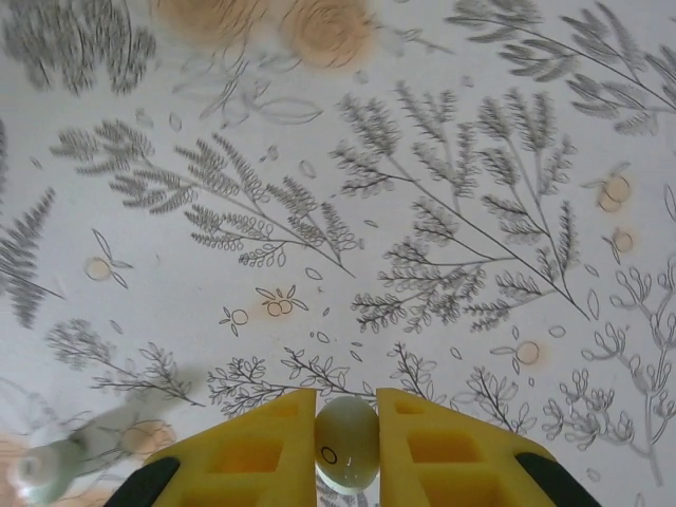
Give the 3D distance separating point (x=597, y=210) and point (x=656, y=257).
3.0 centimetres

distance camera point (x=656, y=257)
15.5 centimetres

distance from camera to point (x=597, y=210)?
15.2 centimetres

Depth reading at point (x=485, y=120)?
14.7 centimetres

